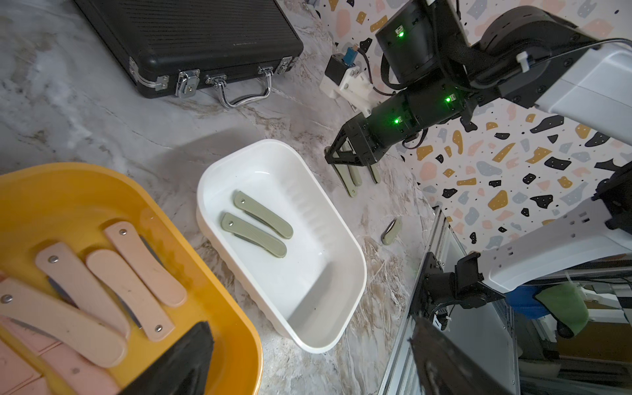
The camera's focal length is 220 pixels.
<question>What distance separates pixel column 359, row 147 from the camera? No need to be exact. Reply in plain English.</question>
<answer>From the lens, pixel column 359, row 147 is about 12 in away.</answer>
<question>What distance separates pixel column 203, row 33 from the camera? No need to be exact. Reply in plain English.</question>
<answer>From the lens, pixel column 203, row 33 is about 11 in away.</answer>
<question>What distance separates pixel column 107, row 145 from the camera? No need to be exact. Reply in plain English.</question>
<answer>From the lens, pixel column 107, row 145 is about 9 in away.</answer>
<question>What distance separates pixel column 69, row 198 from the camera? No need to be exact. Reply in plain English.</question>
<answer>From the lens, pixel column 69, row 198 is about 8 in away.</answer>
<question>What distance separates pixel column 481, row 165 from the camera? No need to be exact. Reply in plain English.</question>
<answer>From the lens, pixel column 481, row 165 is about 25 in away.</answer>
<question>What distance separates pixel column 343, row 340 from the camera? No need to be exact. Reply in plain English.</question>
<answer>From the lens, pixel column 343, row 340 is about 14 in away.</answer>
